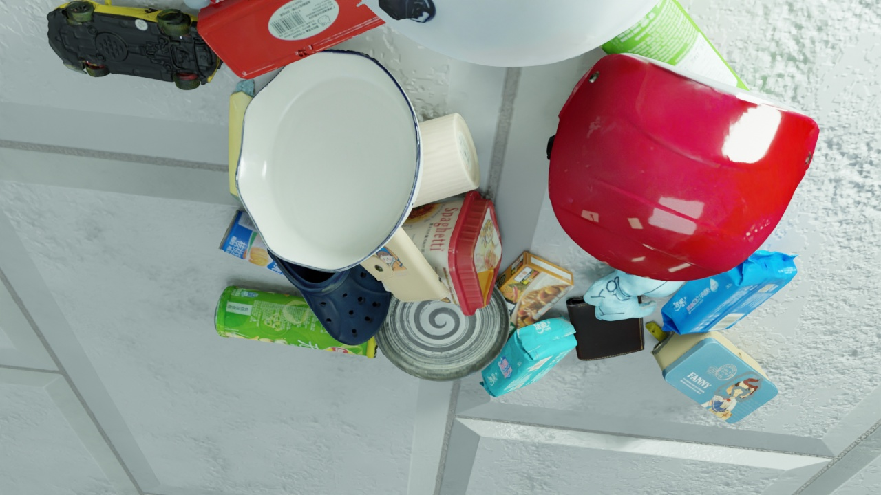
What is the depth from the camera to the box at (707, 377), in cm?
85.9
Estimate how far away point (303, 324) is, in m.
0.824
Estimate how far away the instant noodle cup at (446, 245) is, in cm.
72.1
